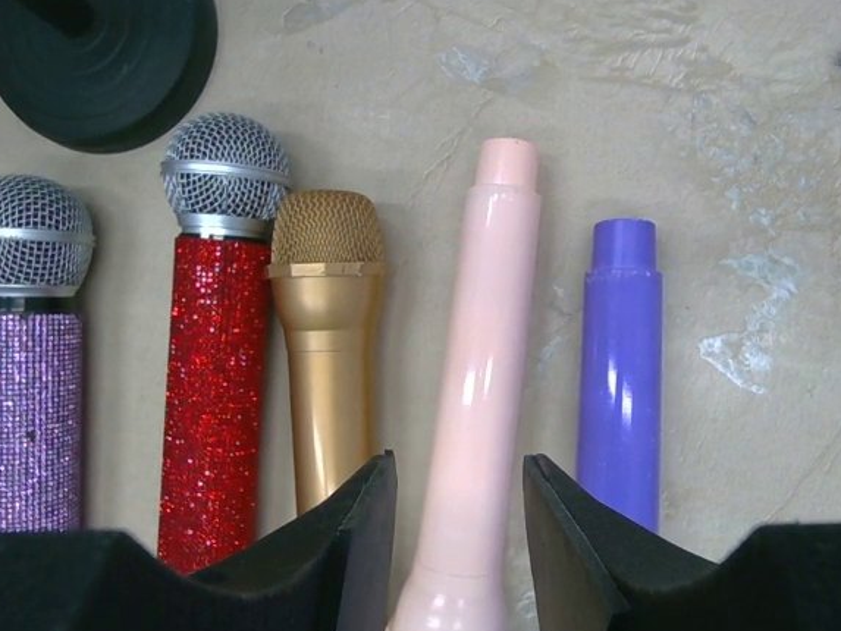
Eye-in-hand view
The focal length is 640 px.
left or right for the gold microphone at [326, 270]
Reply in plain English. To reach the gold microphone at [326, 270], the hand has to go left.
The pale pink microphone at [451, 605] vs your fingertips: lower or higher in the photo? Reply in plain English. In the photo, the pale pink microphone at [451, 605] appears lower than the fingertips.
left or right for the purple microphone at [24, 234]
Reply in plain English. To reach the purple microphone at [24, 234], the hand has to go left.
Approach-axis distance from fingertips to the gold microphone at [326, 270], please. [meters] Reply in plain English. In the pointing direction, the distance still to close between the jaws and the gold microphone at [326, 270] is 0.11 m.
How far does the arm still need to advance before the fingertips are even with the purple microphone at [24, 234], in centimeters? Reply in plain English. The approach depth from the fingertips to the purple microphone at [24, 234] is about 13 cm.
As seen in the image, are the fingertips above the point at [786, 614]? Yes.
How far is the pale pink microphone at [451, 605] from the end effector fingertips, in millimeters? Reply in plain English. From the fingertips, the distance to the pale pink microphone at [451, 605] comes to 121 mm.
